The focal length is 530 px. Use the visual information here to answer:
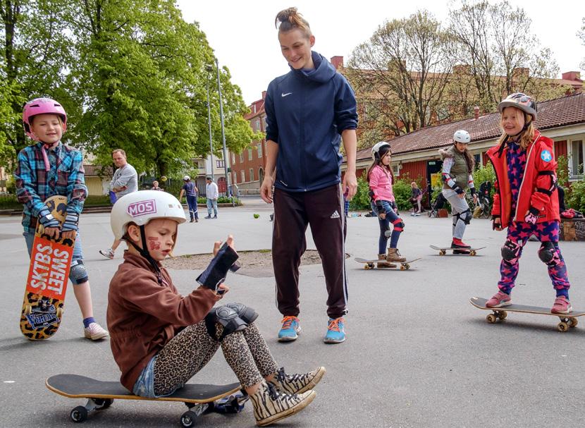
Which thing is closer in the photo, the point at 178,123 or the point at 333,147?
the point at 333,147

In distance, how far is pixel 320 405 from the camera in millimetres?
2916

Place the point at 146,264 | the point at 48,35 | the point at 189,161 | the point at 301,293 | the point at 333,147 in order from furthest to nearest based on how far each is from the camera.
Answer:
1. the point at 189,161
2. the point at 48,35
3. the point at 301,293
4. the point at 333,147
5. the point at 146,264

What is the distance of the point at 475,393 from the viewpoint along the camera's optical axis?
300 centimetres

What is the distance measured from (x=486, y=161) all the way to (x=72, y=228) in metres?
25.8

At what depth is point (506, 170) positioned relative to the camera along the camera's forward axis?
4551 mm

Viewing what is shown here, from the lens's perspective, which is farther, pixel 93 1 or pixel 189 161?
pixel 189 161

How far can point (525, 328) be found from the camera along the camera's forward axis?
4.38 metres

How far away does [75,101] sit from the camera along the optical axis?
3438cm

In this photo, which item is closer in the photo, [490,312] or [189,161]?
[490,312]

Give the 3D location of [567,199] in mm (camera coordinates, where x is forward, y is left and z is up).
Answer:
(15562, -8095, 435)

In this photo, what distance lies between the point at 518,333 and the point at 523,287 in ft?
6.48

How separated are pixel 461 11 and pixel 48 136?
43.3 m

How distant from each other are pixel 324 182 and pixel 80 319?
2.81 m

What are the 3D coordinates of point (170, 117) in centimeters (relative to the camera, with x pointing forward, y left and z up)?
(3425, 787, 625)

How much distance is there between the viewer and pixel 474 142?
28.5 m

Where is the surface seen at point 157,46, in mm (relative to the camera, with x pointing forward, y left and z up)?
(35312, 9007, 11147)

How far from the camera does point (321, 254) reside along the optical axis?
4.18m

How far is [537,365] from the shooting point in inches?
135

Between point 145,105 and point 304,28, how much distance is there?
31.7m

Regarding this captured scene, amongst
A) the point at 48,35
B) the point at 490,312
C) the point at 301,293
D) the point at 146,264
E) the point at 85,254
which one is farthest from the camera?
the point at 48,35

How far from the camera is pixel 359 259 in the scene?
813 centimetres

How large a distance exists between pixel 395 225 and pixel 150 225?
6.12 metres
